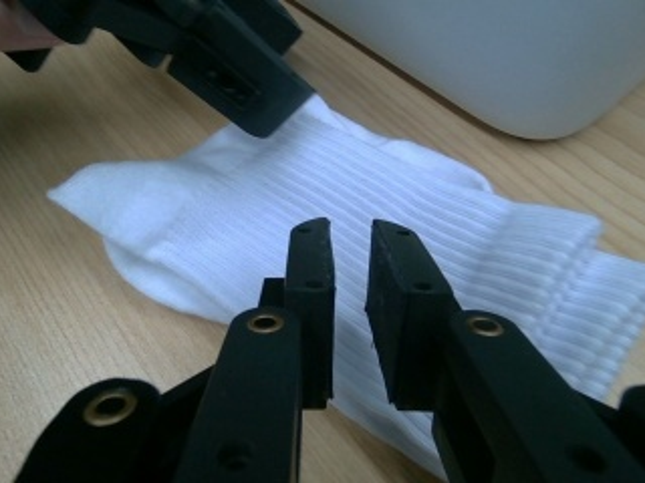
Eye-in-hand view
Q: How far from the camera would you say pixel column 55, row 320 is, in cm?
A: 13.9 cm
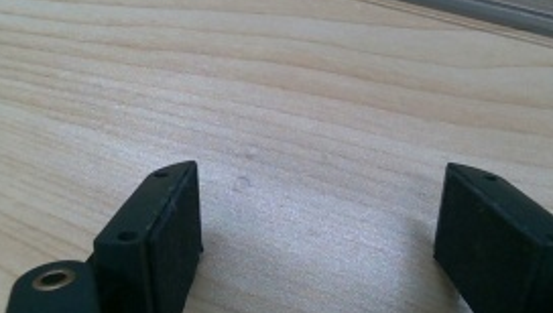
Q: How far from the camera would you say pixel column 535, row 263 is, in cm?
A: 6.5 cm
